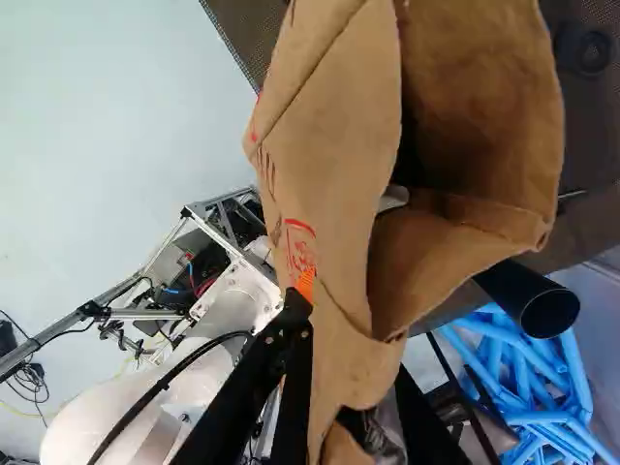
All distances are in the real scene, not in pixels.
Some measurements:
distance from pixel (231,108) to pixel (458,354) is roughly 166 centimeters
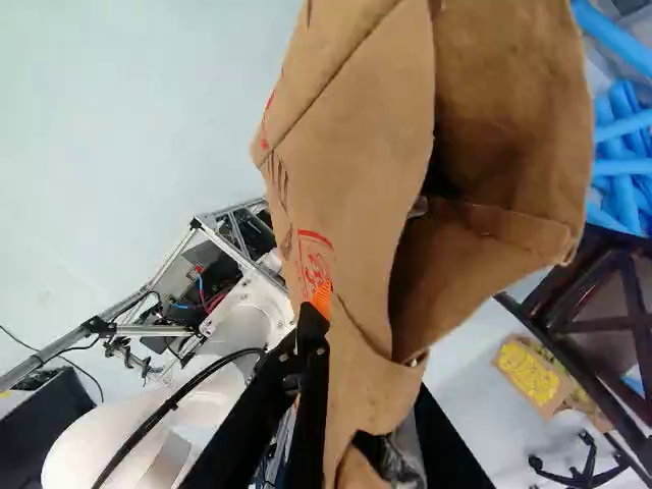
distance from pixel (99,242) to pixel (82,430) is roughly 129 centimeters
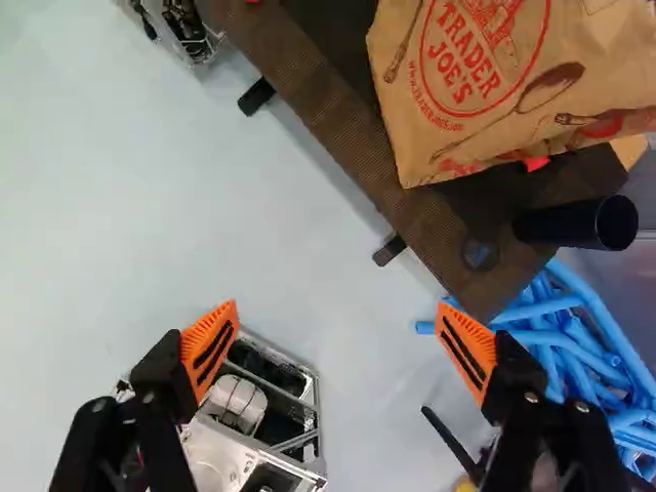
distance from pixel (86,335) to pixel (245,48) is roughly 127 centimeters
